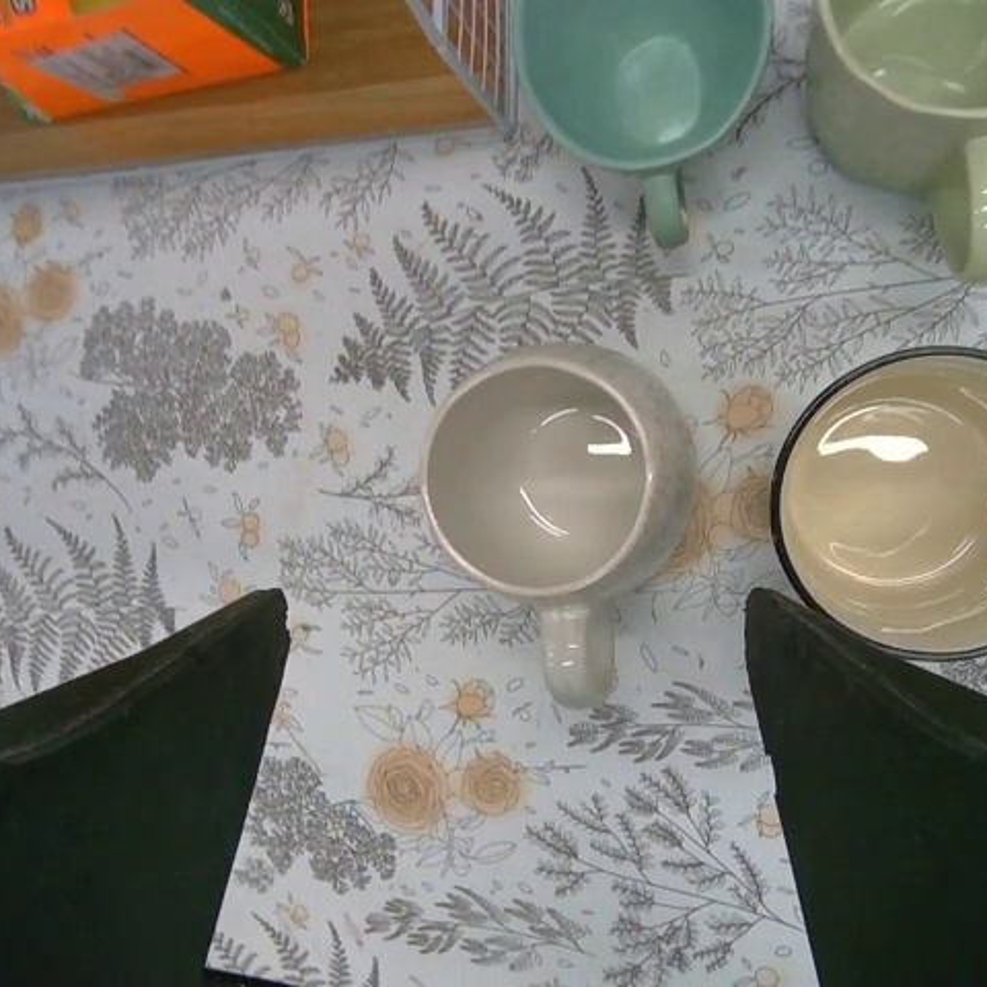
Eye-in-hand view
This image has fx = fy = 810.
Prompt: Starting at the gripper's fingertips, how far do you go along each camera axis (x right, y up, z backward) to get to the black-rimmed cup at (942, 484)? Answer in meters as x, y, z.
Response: (0.159, 0.026, -0.151)

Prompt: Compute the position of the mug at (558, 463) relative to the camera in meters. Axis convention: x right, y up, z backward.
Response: (0.016, 0.016, -0.343)

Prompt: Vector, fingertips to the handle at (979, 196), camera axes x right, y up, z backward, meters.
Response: (0.131, 0.106, -0.077)

